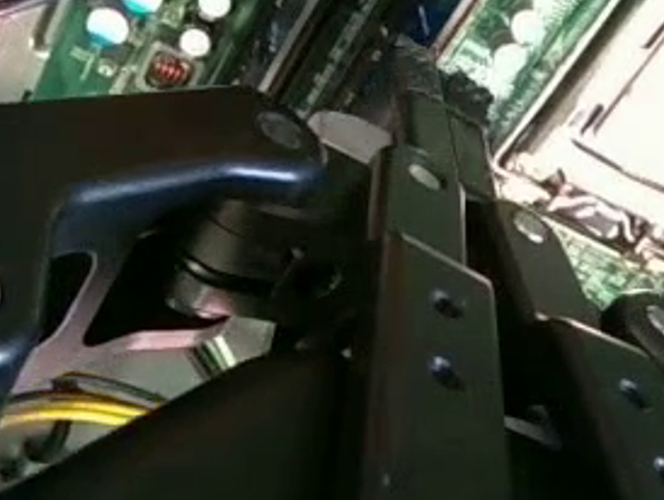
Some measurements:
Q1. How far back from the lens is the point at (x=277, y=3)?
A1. 6.7 inches

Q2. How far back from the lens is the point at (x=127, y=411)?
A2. 8.5 inches

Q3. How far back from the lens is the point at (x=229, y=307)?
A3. 4.4 inches

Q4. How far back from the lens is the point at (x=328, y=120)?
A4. 5.2 inches

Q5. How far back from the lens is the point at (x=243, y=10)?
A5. 7.0 inches

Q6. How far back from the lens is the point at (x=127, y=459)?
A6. 2.8 inches

